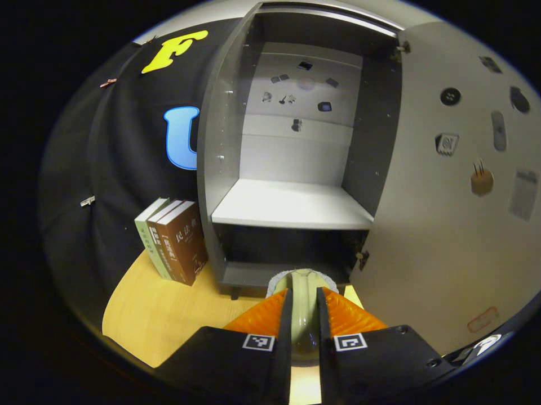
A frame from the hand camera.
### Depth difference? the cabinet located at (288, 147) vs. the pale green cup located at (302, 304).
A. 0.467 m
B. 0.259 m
A

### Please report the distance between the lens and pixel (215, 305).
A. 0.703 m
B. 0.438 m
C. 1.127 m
B

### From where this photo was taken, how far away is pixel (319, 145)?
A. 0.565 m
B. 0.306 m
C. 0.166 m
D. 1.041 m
A

